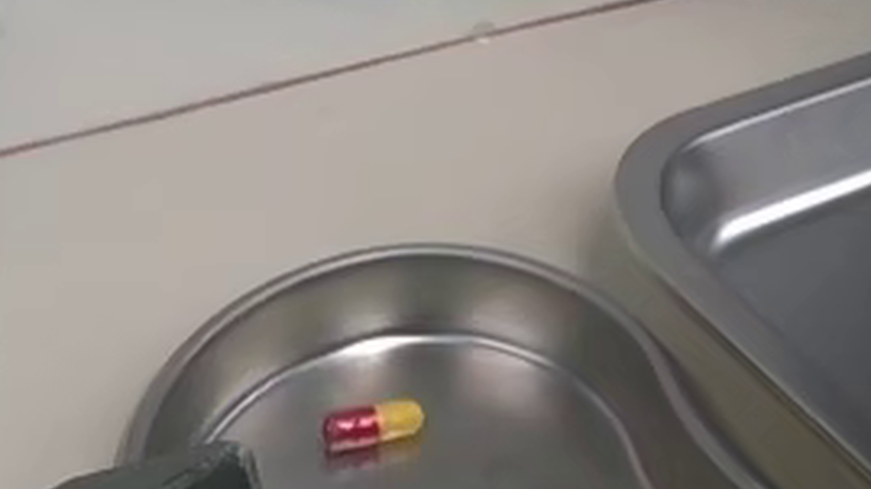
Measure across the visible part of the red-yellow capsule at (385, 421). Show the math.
Physical span ≈ 2.0 cm
Endpoints: (325, 436), (423, 412)
Span in the image = √((423 − 325)² + (436 − 412)²) = 101 px
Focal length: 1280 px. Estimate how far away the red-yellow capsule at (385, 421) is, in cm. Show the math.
Distance from the camera = focal length × physical span / span in the image = 1280 × 2.0 / 101 = 25.3 cm
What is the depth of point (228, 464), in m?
0.10
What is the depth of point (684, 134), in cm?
31.5
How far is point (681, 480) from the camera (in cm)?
25.1
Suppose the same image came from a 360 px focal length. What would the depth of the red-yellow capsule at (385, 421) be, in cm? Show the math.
Distance from the camera = focal length × physical span / span in the image = 360 × 2.0 / 101 = 7.1 cm
